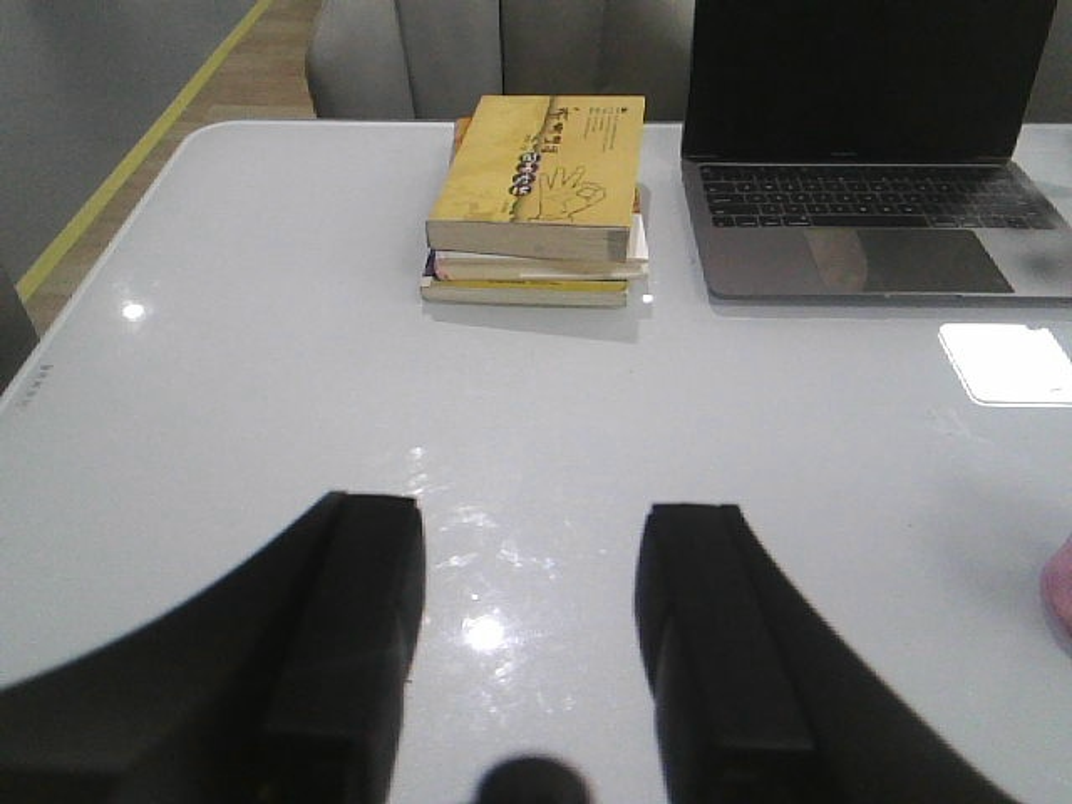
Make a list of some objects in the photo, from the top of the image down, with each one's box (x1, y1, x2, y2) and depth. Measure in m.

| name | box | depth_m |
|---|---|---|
| laptop | [682, 0, 1072, 302] | 0.750 |
| gray chair | [307, 0, 693, 121] | 0.977 |
| yellow book | [425, 95, 643, 261] | 0.620 |
| yellow book | [420, 253, 628, 308] | 0.597 |

